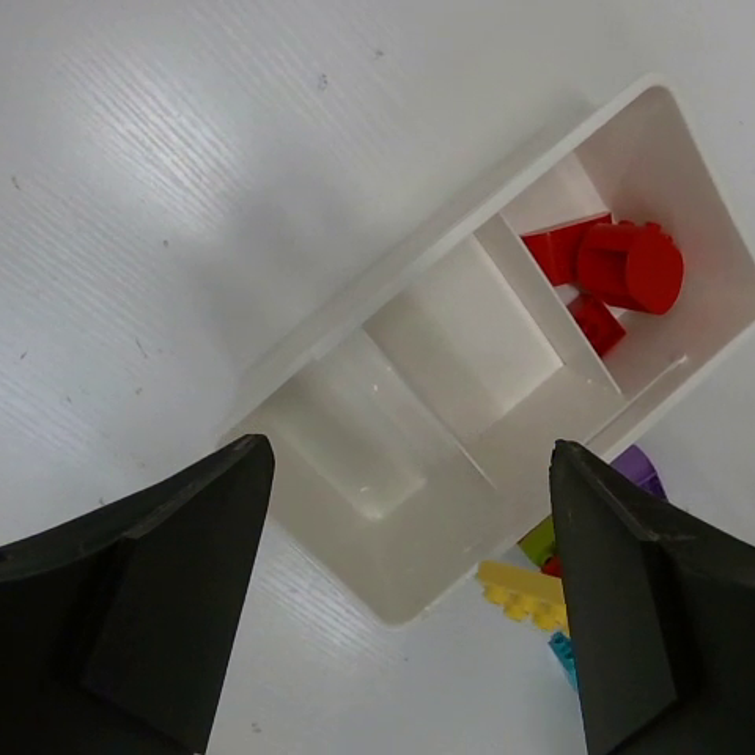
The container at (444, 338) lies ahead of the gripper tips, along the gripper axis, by 172 millimetres.
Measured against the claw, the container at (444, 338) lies right.
